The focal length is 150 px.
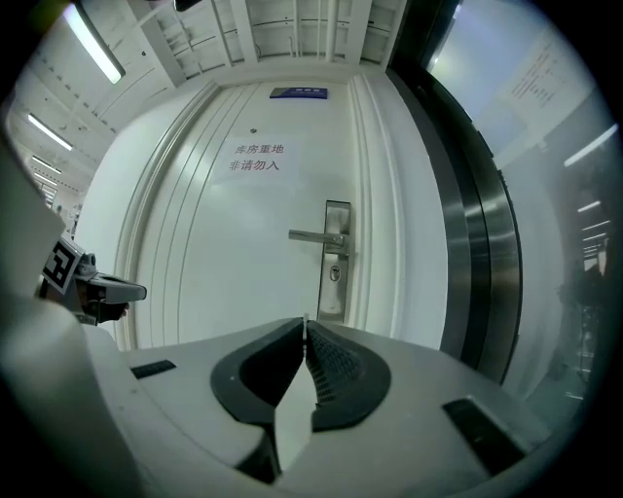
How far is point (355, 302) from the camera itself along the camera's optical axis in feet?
1.128

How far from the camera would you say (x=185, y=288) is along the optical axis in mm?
364

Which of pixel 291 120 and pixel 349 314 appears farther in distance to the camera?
pixel 291 120

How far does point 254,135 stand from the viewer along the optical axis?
475mm

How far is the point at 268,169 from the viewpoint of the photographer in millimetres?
441

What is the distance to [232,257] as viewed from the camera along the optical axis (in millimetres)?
386

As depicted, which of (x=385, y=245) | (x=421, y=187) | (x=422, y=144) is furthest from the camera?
(x=422, y=144)

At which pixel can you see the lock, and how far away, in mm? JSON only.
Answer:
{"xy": [334, 273], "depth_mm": 374}

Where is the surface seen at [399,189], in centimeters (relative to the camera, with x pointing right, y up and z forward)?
(25.7, 17.0, 37.1)

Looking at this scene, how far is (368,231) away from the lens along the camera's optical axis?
36.9 centimetres

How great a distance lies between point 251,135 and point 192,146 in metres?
0.306

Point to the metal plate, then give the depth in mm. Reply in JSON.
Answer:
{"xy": [336, 216], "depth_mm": 407}

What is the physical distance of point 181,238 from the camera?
0.394 meters

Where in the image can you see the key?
(305, 319)

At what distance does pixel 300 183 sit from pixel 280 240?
0.190m

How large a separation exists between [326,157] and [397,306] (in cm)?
49.8

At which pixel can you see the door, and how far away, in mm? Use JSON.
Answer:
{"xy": [242, 224], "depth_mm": 405}

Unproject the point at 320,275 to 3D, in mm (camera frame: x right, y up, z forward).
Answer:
(26, -73, 380)

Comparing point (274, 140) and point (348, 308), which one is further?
point (274, 140)

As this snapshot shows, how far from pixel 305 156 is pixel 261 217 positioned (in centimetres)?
26.0

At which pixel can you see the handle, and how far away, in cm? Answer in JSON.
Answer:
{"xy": [313, 236], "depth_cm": 32.8}

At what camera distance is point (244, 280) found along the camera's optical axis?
0.374 m
